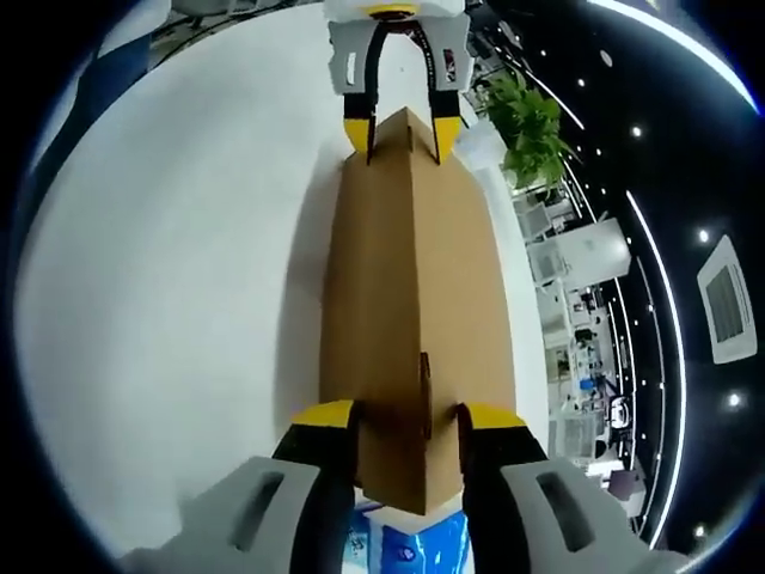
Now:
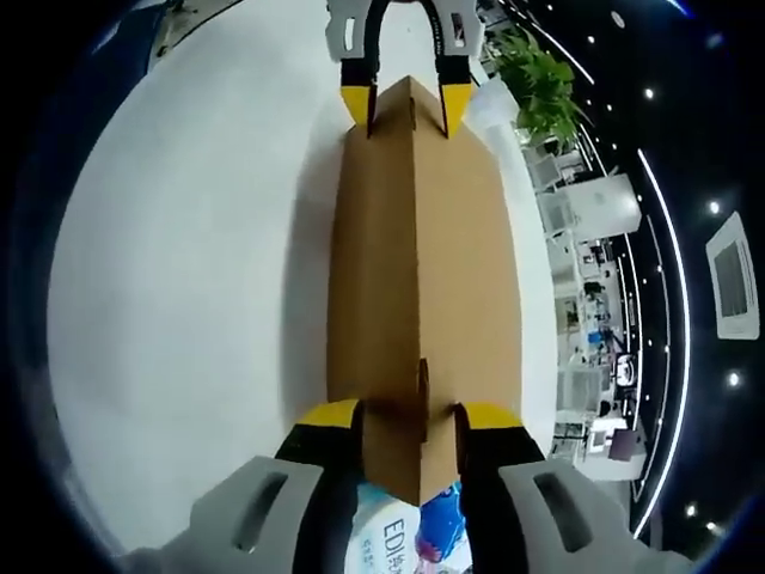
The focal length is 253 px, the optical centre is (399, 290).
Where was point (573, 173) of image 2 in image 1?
[563, 222]
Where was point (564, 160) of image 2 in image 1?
[555, 210]
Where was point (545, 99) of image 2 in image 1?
[533, 138]
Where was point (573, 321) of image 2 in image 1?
[564, 369]
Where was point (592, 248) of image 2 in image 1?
[582, 296]
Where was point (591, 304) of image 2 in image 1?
[582, 351]
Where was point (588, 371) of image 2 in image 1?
[581, 417]
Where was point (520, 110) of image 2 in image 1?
[508, 150]
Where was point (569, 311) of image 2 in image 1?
[560, 360]
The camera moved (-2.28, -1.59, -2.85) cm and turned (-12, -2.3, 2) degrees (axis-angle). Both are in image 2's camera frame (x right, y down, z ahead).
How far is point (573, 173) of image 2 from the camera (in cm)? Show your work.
Match in image 1: (563, 222)
Lens distortion: too large to triangulate
Depth by eye ≈ 416.3 cm
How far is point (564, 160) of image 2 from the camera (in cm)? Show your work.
Match in image 1: (555, 210)
Lens distortion: too large to triangulate
Depth by eye ≈ 425.7 cm
